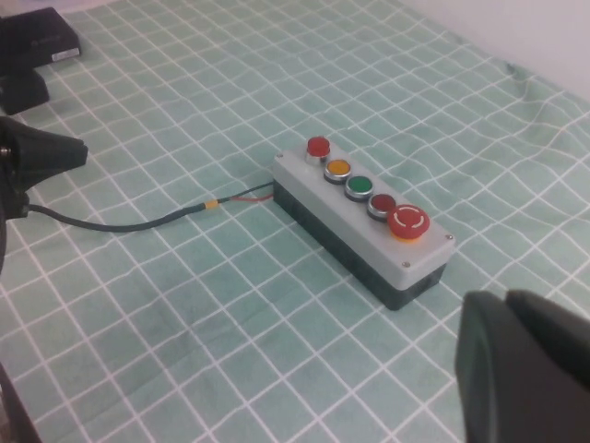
is the black block at (37, 41) closer than 300 millimeters to the camera
No.
How far into the scene is the box at (359, 226), counting from the camera? Answer in a sentence.
The distance from the camera to the box at (359, 226) comes out to 528 millimeters.
depth from camera for the spot at pixel (93, 67)
Use a full sentence.
The depth at the spot at pixel (93, 67) is 826 millimeters.
Can you tell how far the spot at pixel (418, 101) is from the camera? Use a full sentence.
The spot at pixel (418, 101) is at a depth of 796 millimeters.
how far away is the spot at pixel (284, 110) from the camera in this shot
Use a full sentence.
Measured from the camera, the spot at pixel (284, 110) is 771 millimeters away.
distance camera the spot at pixel (99, 79)
Answer in a sentence.
The distance from the camera to the spot at pixel (99, 79) comes out to 805 millimeters.
The spot at pixel (175, 242) or the spot at pixel (204, 46), which one's closer? Use a full sentence.
Out of the spot at pixel (204, 46) and the spot at pixel (175, 242), closest to the camera is the spot at pixel (175, 242).
